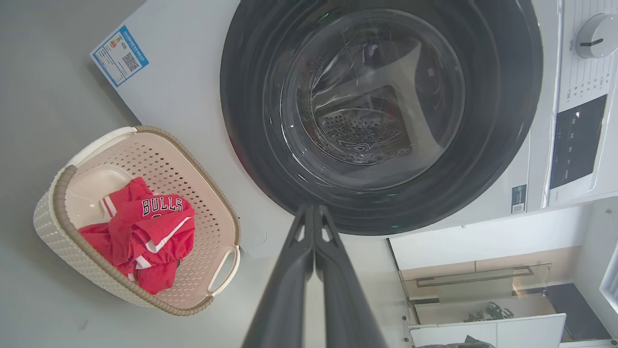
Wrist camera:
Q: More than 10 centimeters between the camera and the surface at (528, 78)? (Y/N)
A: Y.
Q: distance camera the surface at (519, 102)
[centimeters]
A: Its depth is about 26.7 centimeters.
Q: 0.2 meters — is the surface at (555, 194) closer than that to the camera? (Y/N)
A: N.
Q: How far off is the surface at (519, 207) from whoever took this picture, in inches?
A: 14.8 inches from the camera.
